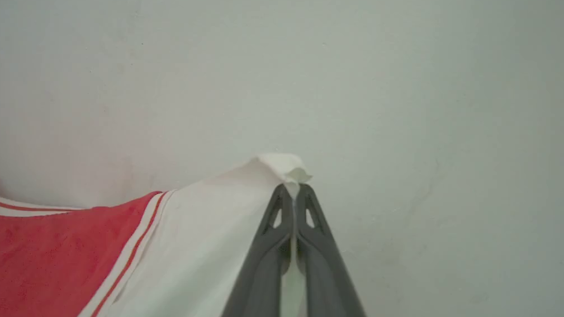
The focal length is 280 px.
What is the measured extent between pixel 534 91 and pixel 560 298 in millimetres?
211

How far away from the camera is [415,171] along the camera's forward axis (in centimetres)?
23.6

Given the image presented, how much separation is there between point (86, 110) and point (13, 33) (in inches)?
2.99

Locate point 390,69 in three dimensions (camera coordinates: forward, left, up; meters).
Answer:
(0.214, -0.087, 0.071)

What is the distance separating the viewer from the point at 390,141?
23.0 cm

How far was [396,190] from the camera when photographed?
24.0 cm

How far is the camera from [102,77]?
0.210 meters

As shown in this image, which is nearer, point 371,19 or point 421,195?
point 371,19

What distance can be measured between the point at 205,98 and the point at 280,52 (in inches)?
2.71

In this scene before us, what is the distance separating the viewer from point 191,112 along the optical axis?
0.221 m

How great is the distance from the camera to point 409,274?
10.24 inches

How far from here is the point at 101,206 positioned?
0.236 meters

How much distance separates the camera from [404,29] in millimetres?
207

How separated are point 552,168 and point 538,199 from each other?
0.032 m

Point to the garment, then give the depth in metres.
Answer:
(5, 269), 0.239 metres

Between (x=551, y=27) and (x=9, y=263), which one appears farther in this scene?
(x=9, y=263)

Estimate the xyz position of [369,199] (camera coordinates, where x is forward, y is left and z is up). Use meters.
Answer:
(0.241, -0.077, -0.037)
